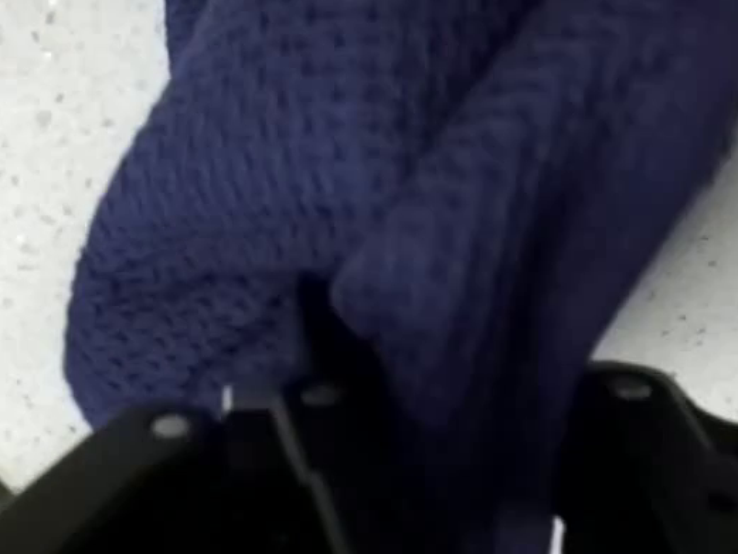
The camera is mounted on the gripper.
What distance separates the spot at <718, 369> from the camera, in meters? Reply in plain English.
It's 0.294 metres away.
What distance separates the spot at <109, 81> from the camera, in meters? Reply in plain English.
It's 0.221 metres away.
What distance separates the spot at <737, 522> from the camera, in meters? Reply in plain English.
It's 0.103 metres away.
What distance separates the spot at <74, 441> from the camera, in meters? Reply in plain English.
It's 0.271 metres away.
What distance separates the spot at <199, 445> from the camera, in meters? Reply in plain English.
It's 0.119 metres away.
